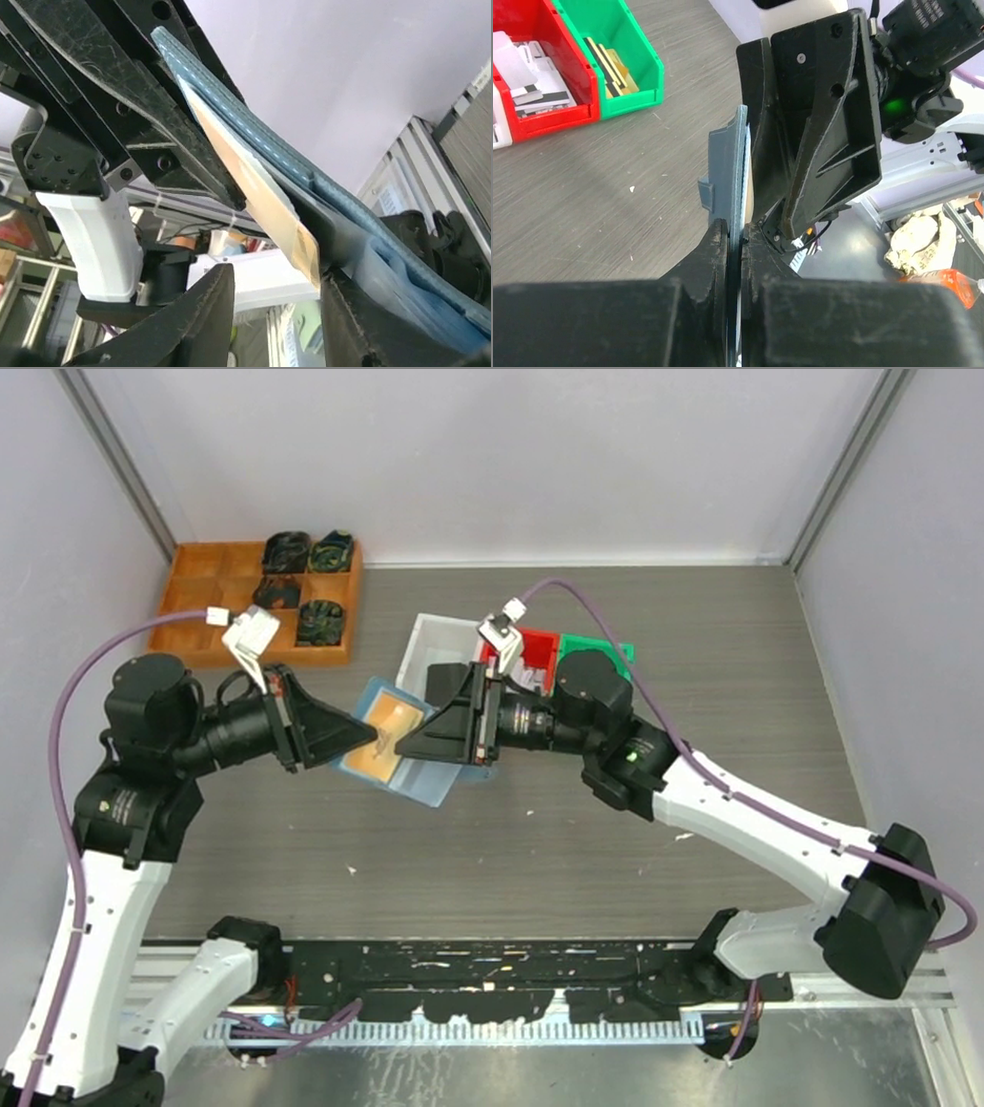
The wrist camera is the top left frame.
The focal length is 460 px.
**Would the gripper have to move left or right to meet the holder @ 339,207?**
right

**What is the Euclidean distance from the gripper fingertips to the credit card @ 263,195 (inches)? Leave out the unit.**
1.3

